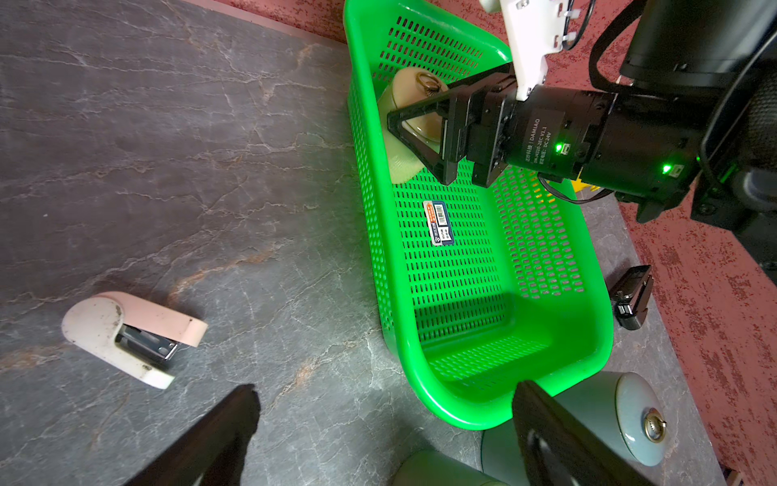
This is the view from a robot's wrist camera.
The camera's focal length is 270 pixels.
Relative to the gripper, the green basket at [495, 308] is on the right.
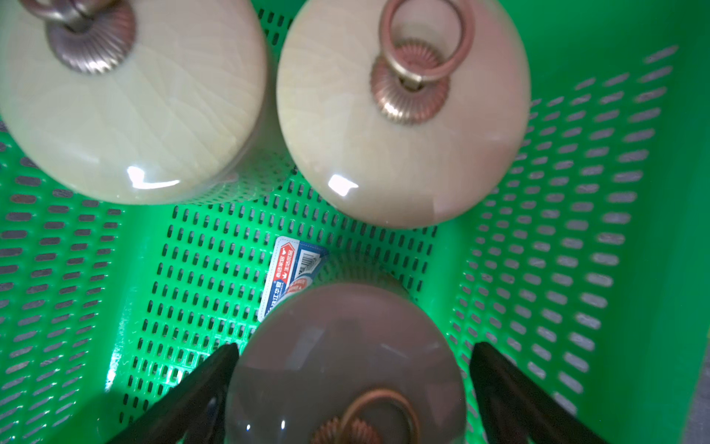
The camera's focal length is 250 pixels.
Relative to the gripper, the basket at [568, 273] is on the right.
